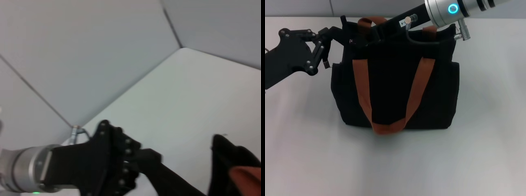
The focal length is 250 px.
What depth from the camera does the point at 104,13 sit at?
627 millimetres

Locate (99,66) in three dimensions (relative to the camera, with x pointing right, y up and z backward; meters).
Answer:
(-0.091, 0.088, -0.673)

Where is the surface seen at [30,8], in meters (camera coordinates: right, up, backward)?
(-0.227, 0.200, -0.550)

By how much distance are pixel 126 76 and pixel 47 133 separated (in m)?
0.272

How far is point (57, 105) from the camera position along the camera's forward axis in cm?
66.1

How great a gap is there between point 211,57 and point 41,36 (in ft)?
1.366

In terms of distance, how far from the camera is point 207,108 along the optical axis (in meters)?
0.506

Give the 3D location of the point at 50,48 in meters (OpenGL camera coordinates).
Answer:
(-0.201, 0.121, -0.600)

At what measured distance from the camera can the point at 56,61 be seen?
617 millimetres

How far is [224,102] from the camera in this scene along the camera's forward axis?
495 millimetres

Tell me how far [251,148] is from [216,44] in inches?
11.69

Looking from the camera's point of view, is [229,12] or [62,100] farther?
[62,100]

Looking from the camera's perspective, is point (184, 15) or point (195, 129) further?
point (184, 15)

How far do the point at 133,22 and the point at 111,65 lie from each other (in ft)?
0.419

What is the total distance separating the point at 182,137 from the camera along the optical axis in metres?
0.482

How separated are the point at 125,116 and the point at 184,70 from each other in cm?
19.4

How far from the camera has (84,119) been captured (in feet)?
2.331

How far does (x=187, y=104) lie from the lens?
0.544 m

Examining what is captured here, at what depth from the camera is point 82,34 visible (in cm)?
62.1

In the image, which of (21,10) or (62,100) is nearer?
(21,10)

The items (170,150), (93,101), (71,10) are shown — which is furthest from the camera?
(93,101)

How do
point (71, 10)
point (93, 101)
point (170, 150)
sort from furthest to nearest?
point (93, 101) → point (71, 10) → point (170, 150)

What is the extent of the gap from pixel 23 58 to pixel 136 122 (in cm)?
30.4
